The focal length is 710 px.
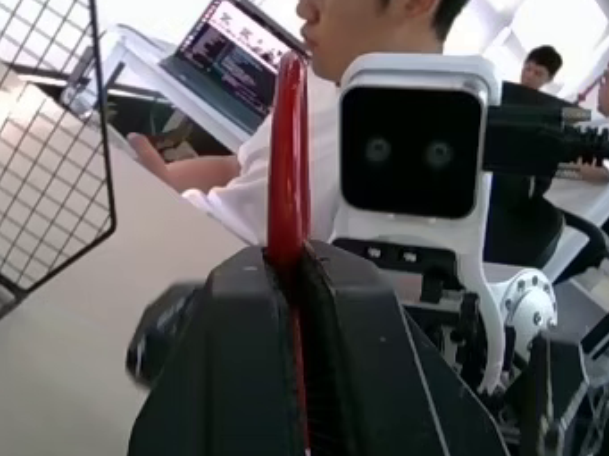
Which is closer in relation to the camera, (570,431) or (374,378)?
(374,378)

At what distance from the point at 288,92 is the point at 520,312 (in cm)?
21.1

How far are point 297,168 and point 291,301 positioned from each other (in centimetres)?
1.9

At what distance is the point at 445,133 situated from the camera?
195 millimetres

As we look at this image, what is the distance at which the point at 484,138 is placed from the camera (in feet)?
0.636

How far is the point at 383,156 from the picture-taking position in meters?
0.206

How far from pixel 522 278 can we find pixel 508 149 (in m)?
0.107

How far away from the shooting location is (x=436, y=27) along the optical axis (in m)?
0.805

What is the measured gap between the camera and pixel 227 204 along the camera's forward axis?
949 millimetres

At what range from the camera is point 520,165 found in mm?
195

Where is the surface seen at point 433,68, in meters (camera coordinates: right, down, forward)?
(0.033, -0.042, 0.191)

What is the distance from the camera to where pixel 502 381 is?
9.90 inches

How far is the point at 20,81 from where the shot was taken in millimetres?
725

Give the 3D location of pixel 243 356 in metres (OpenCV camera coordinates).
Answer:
(-0.006, 0.013, 0.070)

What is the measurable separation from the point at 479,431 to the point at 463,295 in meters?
0.141

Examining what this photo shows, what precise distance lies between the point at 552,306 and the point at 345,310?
24.8cm

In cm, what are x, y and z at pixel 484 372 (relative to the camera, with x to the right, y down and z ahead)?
(5.6, 4.5, 22.9)

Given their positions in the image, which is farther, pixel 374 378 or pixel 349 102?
pixel 349 102

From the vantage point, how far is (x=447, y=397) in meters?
0.069
